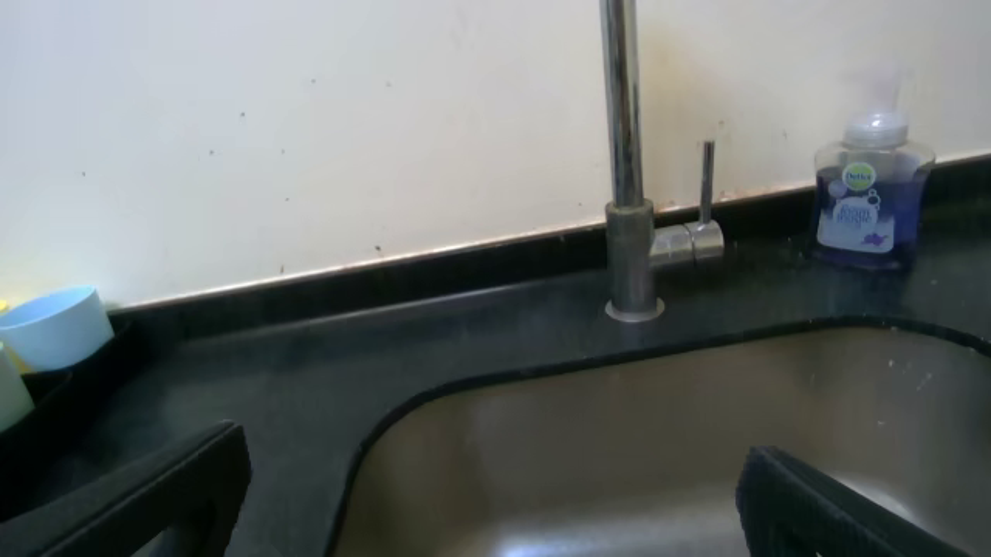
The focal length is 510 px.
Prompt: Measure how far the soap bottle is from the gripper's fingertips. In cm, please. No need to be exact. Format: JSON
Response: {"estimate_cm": 43}

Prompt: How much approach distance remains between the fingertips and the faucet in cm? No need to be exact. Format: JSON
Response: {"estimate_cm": 28}

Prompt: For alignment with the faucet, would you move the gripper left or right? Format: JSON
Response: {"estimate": "right"}

